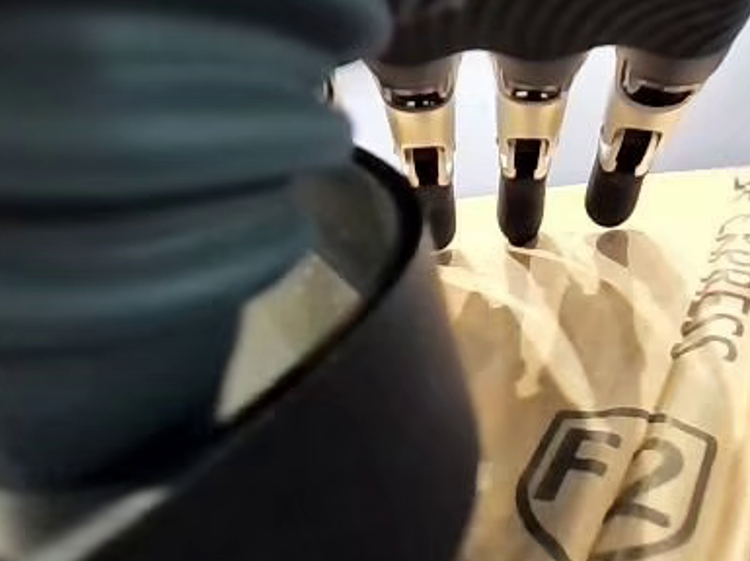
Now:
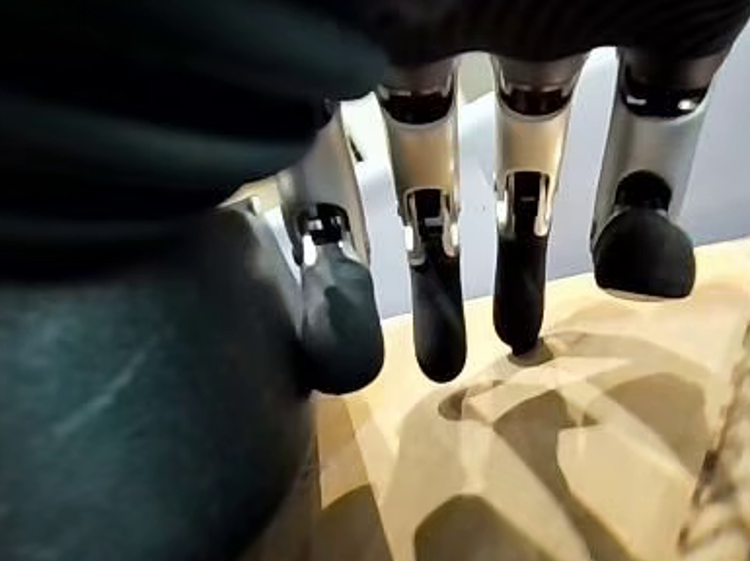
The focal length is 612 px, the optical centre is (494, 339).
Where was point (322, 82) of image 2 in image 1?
on the gripper
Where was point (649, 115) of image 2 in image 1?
on the gripper
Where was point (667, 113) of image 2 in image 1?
on the gripper
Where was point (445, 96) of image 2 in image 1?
on the gripper
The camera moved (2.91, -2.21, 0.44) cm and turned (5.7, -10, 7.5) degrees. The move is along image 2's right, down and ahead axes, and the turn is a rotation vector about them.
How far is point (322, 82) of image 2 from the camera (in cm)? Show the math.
Same point in image 1: it moves with the camera, so can't triangulate
Estimated depth: about 6.2 cm
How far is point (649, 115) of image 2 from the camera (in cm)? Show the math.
Same point in image 1: it moves with the camera, so can't triangulate
Estimated depth: about 11.2 cm
